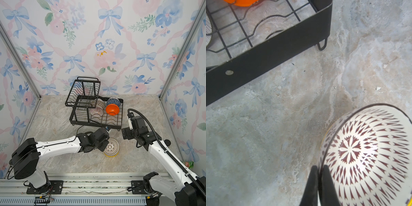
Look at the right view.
> From the camera, how far is the white lattice bowl near (x=371, y=154) (inches)? Roughly is fine. Reply in plain English.
Maybe 5 inches.
> Who's closer to the camera, the tabletop near (x=246, y=151) or the dish rack near (x=246, y=71)? Reply in plain English.
The dish rack is closer to the camera.
> If I'm looking through this camera, how far away is the surface at (x=226, y=31) (inches)? Roughly is fine. Reply in plain English.
9 inches.
> What's the distance to the surface at (x=383, y=168) from the camera position (inches)? Roughly is fine. Reply in plain English.
The depth is 5 inches.
> In this picture, how far from the camera is the surface at (x=338, y=45) (inches)? Roughly is fine. Reply in plain English.
The surface at (x=338, y=45) sits about 8 inches away.
> the surface at (x=378, y=114) or the surface at (x=339, y=37) nearer to camera
Reply in plain English.
The surface at (x=378, y=114) is closest.
> Estimate the camera's range to the surface at (x=230, y=131). Use inches. Roughly is fine. Reply in plain English.
That's 8 inches.
